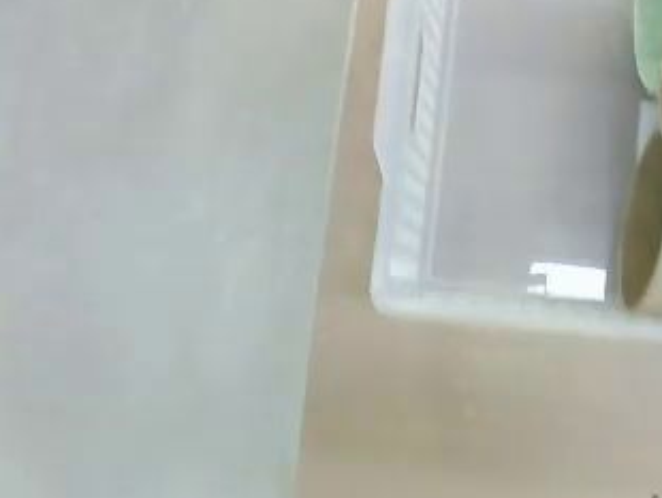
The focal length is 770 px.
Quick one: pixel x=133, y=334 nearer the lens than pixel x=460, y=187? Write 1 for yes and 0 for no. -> 0
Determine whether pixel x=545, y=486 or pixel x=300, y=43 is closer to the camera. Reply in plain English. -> Pixel x=545, y=486 is closest.
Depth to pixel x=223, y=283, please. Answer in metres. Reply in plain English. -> About 1.36 meters.
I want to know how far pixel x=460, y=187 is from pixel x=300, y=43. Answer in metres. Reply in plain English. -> It comes to 1.03 meters.
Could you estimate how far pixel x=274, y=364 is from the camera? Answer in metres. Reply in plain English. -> The depth is 1.33 meters.
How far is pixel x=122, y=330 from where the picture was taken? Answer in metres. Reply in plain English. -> Its depth is about 1.40 meters.
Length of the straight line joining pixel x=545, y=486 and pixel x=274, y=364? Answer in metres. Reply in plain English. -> It comes to 0.98 meters.
